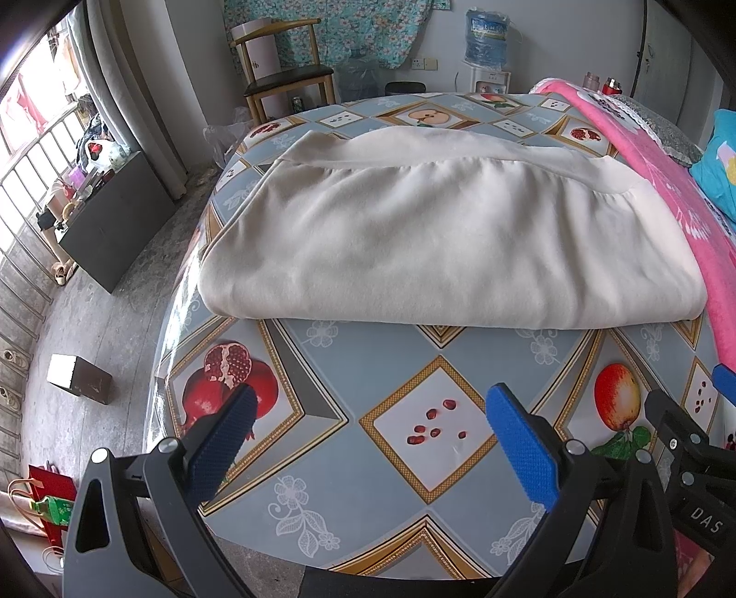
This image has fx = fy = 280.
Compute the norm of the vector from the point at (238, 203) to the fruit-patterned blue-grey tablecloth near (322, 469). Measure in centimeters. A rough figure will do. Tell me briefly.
About 29cm.
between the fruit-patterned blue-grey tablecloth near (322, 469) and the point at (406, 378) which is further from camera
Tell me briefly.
The more distant is the point at (406, 378).
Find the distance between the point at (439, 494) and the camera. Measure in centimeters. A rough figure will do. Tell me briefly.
The point at (439, 494) sits about 13cm away.
